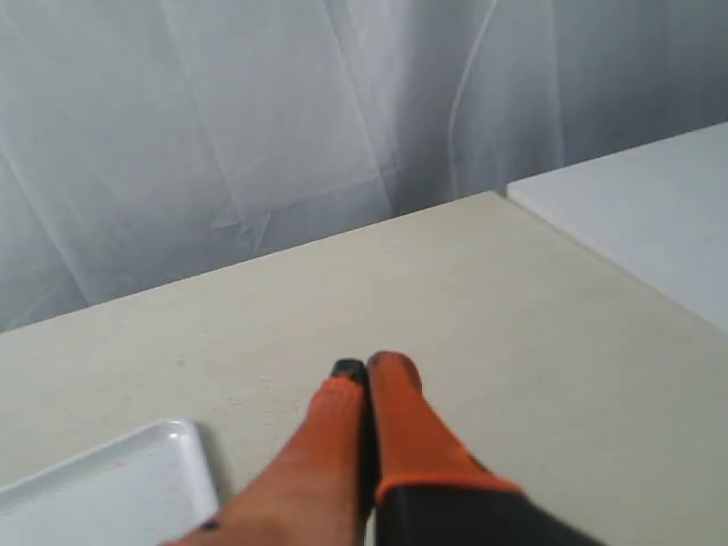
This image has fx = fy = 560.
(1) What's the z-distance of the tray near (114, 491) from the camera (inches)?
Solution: 17.2
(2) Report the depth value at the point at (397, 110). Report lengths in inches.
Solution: 32.5
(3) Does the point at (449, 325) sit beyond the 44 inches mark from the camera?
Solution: No
